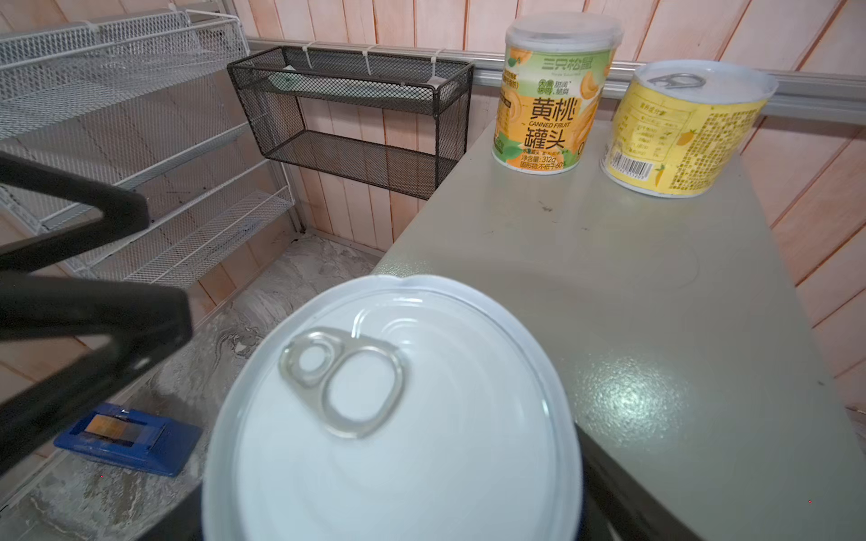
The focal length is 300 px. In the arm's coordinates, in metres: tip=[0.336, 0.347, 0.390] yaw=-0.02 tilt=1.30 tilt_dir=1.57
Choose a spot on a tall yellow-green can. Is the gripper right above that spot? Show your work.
Tall yellow-green can: pixel (560, 48)
Spot straight below the gripper: (413, 466)
Error right in the picture ≈ 0.101 m
Error up in the picture ≈ 0.189 m
Picture right, in the arm's axes = (cos(yaw), sin(yaw)) = (cos(-0.02), sin(-0.02)) = (1.000, -0.020)
Picture up, in the arm's axes = (-sin(yaw), cos(yaw)) = (0.020, 1.000)
Move = error right · picture right + error up · picture up = 0.101 · (1.000, -0.020) + 0.189 · (0.020, 1.000) = (0.105, 0.187) m
Target = tip + move = (0.336, 0.347) + (0.105, 0.187) = (0.441, 0.534) m
Length of the move = √(0.105² + 0.187²) = 0.214 m
Lined up (within 0.02 m)? 0.214 ≥ 0.02, so no
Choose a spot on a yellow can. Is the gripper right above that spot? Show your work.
Yellow can: pixel (690, 106)
Spot straight below the gripper: (413, 466)
Error right in the picture ≈ 0.171 m
Error up in the picture ≈ 0.155 m
Picture right, in the arm's axes = (cos(yaw), sin(yaw)) = (cos(-0.02), sin(-0.02)) = (1.000, -0.020)
Picture up, in the arm's axes = (-sin(yaw), cos(yaw)) = (0.020, 1.000)
Move = error right · picture right + error up · picture up = 0.171 · (1.000, -0.020) + 0.155 · (0.020, 1.000) = (0.174, 0.152) m
Target = tip + move = (0.336, 0.347) + (0.174, 0.152) = (0.510, 0.499) m
Length of the move = √(0.174² + 0.152²) = 0.231 m
Lined up (within 0.02 m)? 0.231 ≥ 0.02, so no
